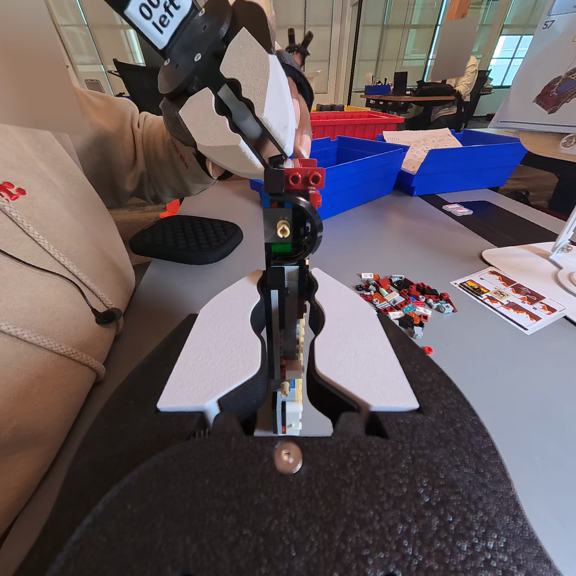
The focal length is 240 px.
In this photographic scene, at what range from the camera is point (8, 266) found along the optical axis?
0.173 m

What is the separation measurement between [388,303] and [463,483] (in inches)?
10.36

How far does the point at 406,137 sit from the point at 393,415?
80.6 centimetres

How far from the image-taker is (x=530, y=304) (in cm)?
29.2

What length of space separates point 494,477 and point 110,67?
7118 millimetres

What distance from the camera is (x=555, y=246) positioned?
34.9cm

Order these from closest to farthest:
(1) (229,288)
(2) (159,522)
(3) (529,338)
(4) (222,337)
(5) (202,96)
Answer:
(2) (159,522) < (4) (222,337) < (1) (229,288) < (5) (202,96) < (3) (529,338)

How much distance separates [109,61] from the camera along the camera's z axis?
14.989ft

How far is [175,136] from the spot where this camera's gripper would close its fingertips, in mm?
124

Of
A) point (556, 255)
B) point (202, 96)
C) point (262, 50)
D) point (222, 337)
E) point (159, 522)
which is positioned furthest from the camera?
point (556, 255)

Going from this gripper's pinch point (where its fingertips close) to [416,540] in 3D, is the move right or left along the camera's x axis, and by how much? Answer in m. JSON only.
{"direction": "right", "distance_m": 0.021}

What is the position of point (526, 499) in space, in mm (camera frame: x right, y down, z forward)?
(155, 138, 157)

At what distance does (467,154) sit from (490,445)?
671 millimetres

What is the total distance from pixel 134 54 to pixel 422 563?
684.8cm

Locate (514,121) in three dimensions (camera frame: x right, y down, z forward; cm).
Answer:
(28.6, -21.0, 30.4)

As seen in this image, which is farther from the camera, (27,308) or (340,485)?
(27,308)

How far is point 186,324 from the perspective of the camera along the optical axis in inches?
3.51

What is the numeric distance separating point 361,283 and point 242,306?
0.263 metres

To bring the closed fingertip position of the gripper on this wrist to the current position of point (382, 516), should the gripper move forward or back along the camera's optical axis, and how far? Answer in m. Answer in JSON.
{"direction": "back", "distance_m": 0.102}

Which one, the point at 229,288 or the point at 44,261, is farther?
the point at 44,261

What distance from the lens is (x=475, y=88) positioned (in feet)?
9.956

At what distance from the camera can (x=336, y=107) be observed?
930 mm

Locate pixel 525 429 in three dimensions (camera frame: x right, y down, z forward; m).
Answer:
(0.186, 0.110, 0.189)

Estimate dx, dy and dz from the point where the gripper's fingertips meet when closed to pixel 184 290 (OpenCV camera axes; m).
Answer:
(-0.140, 0.012, 0.181)

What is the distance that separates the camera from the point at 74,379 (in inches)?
7.54

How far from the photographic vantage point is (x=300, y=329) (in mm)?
128

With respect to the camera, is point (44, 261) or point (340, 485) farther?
point (44, 261)
